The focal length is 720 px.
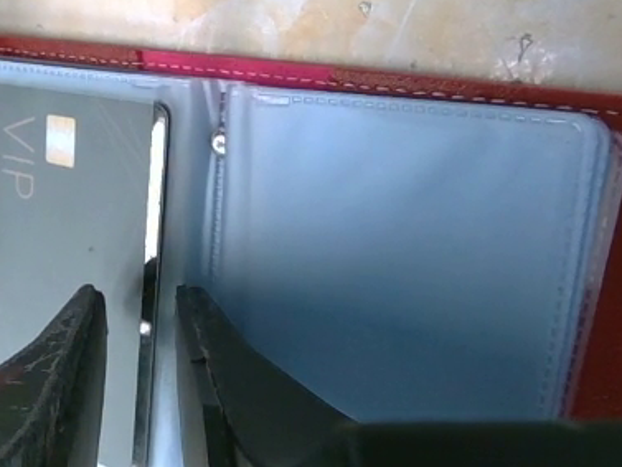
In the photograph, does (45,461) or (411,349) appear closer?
(45,461)

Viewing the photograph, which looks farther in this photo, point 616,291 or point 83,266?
point 83,266

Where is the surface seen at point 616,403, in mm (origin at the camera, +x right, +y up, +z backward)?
(45, -26, -121)

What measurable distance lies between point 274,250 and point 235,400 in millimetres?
50

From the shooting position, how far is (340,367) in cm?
13.4

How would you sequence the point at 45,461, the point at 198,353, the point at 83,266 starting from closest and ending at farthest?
the point at 45,461 → the point at 198,353 → the point at 83,266

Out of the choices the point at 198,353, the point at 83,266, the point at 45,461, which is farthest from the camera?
the point at 83,266

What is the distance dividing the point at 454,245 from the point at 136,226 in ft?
0.21

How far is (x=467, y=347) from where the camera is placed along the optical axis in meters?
0.12

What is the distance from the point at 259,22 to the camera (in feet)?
0.45

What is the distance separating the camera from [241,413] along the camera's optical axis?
0.08 m

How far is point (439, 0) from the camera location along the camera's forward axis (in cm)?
12.1

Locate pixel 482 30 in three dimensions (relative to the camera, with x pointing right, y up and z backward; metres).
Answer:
(0.026, 0.032, -0.120)

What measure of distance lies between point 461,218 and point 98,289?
0.08 meters

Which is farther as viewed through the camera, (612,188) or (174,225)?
(174,225)

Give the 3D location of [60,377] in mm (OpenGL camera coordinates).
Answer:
(-34, -19, -92)

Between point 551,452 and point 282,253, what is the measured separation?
9.9cm

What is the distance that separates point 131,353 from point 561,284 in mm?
86

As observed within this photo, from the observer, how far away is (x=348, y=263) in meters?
0.13

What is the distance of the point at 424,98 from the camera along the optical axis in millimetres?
124

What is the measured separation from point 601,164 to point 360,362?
5.1 centimetres

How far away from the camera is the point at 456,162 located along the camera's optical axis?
0.391 feet

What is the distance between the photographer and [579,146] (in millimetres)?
112
